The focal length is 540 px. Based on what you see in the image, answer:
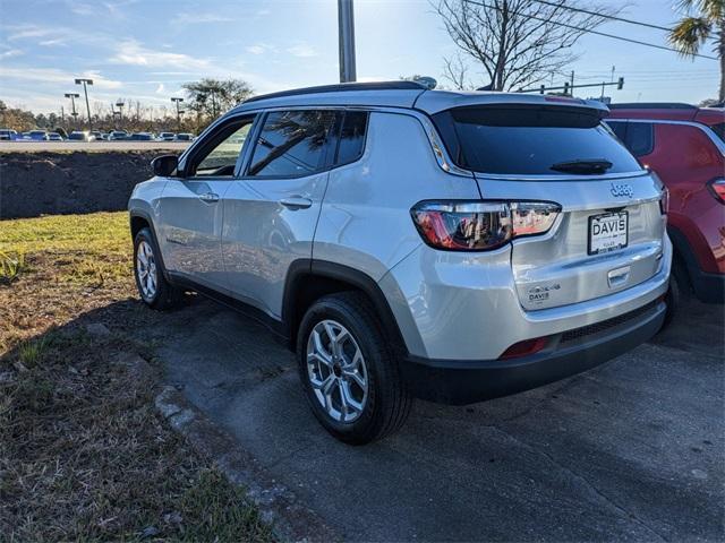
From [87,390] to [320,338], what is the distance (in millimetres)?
1606

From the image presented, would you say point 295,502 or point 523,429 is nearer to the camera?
point 295,502

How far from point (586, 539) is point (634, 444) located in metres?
0.89

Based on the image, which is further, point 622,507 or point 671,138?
point 671,138

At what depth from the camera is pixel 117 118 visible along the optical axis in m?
70.8

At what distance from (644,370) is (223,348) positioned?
3.10 m

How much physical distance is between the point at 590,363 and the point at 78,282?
17.2 ft

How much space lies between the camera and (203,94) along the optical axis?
53.0 meters

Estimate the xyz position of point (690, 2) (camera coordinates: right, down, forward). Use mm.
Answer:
(9174, -7526, 15117)

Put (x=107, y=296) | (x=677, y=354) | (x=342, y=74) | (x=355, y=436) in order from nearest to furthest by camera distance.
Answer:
(x=355, y=436)
(x=677, y=354)
(x=107, y=296)
(x=342, y=74)

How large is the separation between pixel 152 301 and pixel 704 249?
4.61 m

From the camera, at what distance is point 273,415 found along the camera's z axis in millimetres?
3234

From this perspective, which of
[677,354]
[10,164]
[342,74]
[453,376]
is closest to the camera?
[453,376]

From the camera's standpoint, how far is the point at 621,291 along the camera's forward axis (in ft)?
8.87

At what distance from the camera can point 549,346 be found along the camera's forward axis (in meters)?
2.40

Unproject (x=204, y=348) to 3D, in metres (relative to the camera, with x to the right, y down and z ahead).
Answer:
(-1.24, 0.61, 4.25)

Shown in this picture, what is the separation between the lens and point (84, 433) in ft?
9.51

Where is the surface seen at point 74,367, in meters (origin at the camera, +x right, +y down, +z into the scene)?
(-2.01, 0.67, 3.76)

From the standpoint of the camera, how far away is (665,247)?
3162 millimetres

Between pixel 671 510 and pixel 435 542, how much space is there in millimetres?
1064

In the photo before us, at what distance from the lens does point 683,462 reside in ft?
8.91

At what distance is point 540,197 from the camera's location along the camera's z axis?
2.30 metres

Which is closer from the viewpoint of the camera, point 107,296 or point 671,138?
point 671,138
